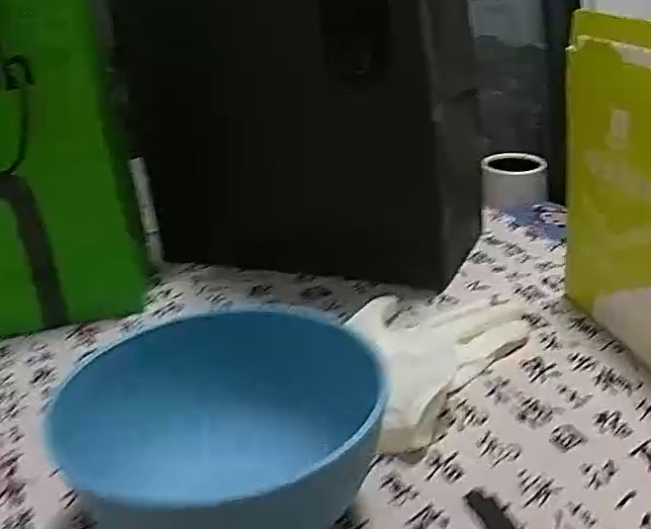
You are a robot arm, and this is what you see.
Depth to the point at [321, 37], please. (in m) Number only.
0.499

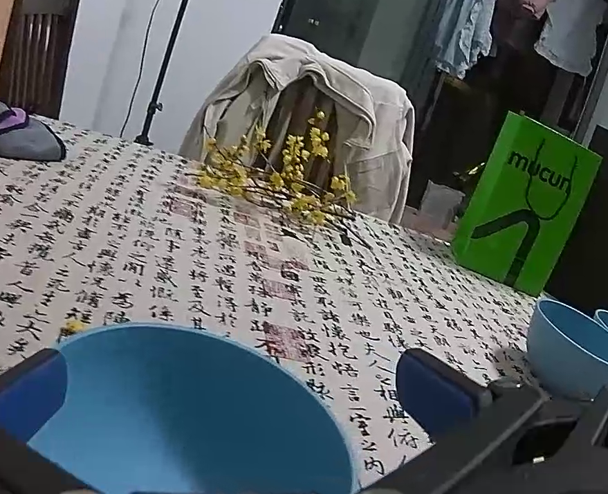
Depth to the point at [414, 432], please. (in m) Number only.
0.388

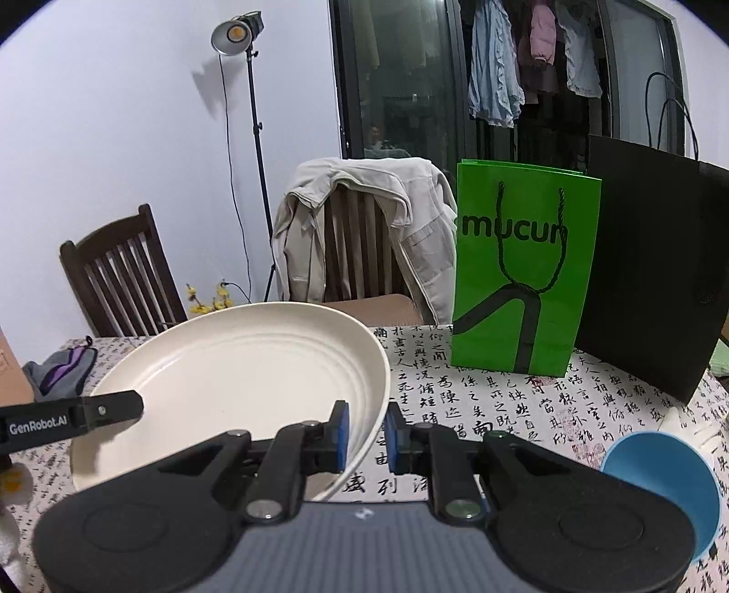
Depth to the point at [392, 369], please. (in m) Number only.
0.480

